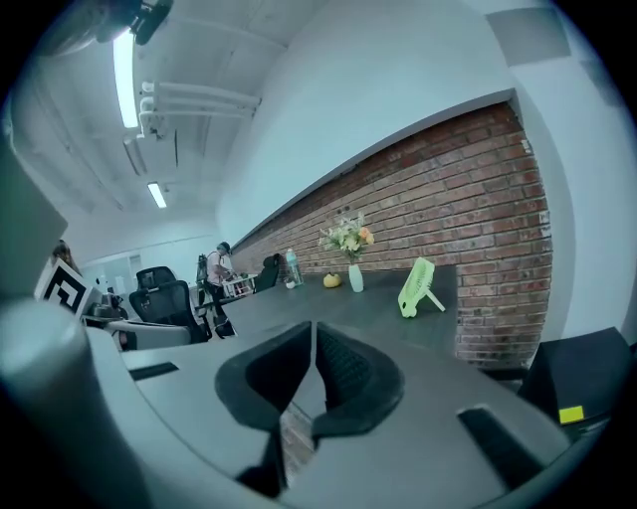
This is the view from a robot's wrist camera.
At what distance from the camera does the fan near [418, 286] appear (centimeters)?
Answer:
The z-distance from the camera to the fan near [418, 286] is 35.5 cm.
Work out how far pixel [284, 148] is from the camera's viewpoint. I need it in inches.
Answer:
Pixel [284, 148] lies at roughly 45.2 in from the camera.
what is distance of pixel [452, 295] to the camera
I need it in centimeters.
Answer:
Pixel [452, 295] has a depth from the camera of 37.6 cm.
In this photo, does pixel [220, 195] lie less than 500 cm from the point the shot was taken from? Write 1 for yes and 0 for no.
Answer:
1
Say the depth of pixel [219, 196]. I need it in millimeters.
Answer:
Relative to the camera, pixel [219, 196] sits at a depth of 3450 mm.
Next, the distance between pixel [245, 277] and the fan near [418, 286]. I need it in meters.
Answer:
Taking depth into account, pixel [245, 277] and the fan near [418, 286] are 2.524 m apart.
